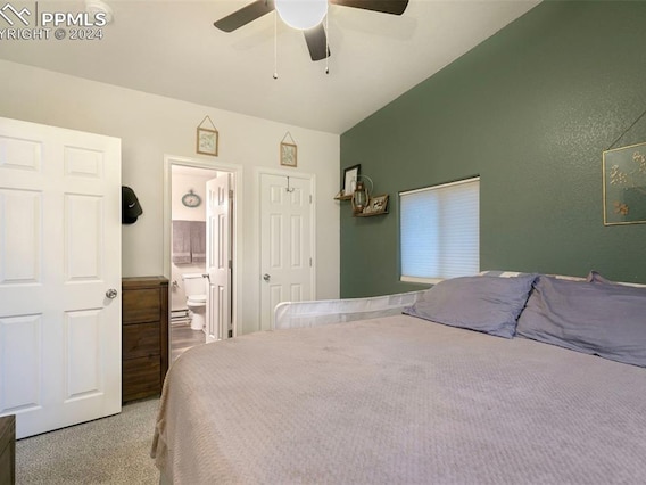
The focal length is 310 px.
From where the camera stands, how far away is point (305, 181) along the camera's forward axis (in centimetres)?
378

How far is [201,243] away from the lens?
17.8 feet

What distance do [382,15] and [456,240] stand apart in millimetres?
1740

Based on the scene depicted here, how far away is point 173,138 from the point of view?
304cm

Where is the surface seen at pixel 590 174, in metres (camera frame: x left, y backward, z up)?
(-1.51, -1.70, 0.38)

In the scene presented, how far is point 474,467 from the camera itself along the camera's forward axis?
0.59 metres

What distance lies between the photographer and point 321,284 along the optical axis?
3858mm

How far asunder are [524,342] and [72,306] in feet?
9.10

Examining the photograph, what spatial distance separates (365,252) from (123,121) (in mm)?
2720

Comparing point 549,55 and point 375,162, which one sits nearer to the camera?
point 549,55

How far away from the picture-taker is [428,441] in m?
0.66

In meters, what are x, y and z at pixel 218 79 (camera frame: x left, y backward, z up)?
(0.91, -2.69, 1.43)

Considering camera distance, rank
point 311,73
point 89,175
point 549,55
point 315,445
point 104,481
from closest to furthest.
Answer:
1. point 315,445
2. point 104,481
3. point 549,55
4. point 89,175
5. point 311,73

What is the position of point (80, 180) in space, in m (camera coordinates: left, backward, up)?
(1.70, -2.17, 0.43)

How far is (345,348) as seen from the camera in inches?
52.4

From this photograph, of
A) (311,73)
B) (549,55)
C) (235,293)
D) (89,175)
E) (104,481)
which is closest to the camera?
(104,481)

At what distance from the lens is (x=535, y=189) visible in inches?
77.4

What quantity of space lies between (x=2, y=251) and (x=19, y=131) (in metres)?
0.76

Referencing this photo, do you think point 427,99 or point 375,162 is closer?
point 427,99

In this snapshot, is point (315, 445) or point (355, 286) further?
point (355, 286)

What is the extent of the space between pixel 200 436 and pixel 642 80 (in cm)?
242

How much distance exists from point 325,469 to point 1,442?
1.21 metres

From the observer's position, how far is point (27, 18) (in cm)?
202
